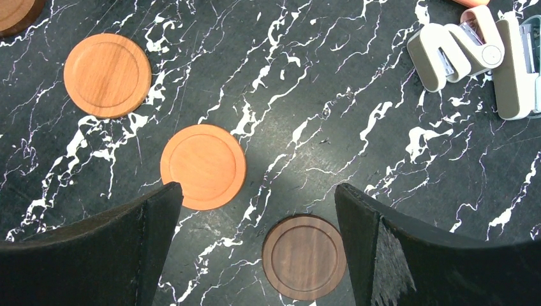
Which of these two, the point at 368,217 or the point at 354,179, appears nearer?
the point at 368,217

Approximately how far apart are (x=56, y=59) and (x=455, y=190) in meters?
0.456

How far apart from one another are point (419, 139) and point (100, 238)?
308mm

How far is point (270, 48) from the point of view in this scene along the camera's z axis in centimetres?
29.9

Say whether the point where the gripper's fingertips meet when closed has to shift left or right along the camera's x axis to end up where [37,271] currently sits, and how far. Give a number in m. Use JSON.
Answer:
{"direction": "left", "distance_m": 0.041}

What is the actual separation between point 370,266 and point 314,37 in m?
0.263

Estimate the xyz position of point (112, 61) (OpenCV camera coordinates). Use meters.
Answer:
(-0.167, -0.100, 0.289)

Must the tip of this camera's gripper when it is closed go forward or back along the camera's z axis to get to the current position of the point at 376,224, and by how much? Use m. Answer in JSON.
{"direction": "back", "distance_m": 0.056}

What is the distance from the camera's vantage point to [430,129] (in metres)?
0.300

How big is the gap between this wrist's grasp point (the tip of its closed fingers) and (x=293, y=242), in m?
0.161

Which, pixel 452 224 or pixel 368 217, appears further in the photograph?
pixel 452 224

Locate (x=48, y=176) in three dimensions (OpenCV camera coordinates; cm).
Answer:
(-23.7, 2.2, 29.2)

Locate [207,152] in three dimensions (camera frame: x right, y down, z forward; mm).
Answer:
(-66, -3, 289)

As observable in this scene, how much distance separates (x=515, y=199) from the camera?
300mm

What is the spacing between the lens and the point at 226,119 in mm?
297

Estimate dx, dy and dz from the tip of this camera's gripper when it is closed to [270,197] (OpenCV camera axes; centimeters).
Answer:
(0.7, 2.7, 14.7)

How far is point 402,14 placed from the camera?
30.2 cm

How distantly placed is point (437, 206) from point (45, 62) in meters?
0.452

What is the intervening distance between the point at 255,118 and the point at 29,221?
0.868 ft

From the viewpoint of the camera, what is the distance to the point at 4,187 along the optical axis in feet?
0.954

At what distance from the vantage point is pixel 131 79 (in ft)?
0.949

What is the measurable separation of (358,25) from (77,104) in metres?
0.312

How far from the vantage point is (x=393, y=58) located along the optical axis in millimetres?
301

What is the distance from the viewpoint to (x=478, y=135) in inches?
11.85
